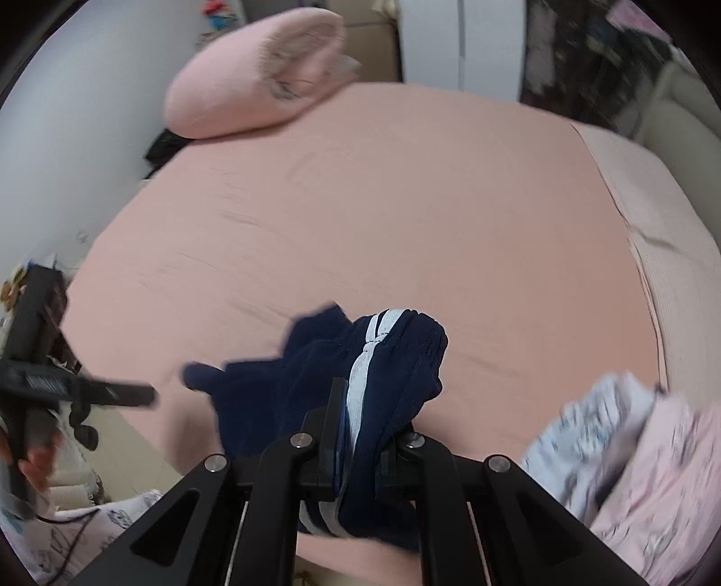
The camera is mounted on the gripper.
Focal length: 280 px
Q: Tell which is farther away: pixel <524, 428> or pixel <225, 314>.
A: pixel <225, 314>
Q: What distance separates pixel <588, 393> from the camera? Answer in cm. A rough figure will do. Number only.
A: 23
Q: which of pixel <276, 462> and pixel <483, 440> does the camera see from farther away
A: pixel <483, 440>
